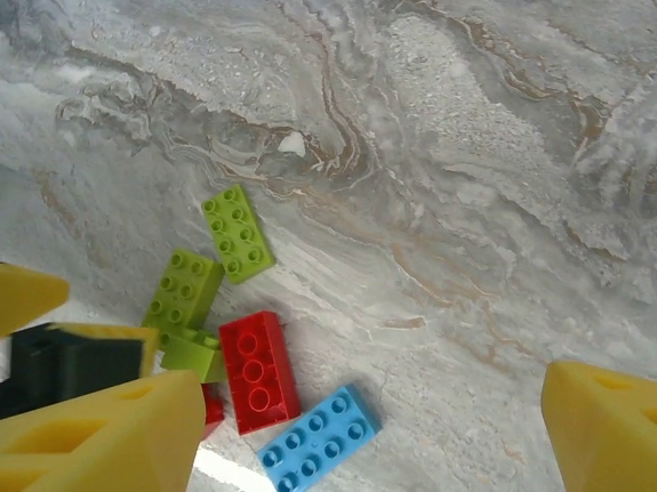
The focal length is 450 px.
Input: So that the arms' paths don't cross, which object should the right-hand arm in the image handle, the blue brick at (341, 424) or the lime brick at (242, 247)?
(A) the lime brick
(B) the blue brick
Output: B
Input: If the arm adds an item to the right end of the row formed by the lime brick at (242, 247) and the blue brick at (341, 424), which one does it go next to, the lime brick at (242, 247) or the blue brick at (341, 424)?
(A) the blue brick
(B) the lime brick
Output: A
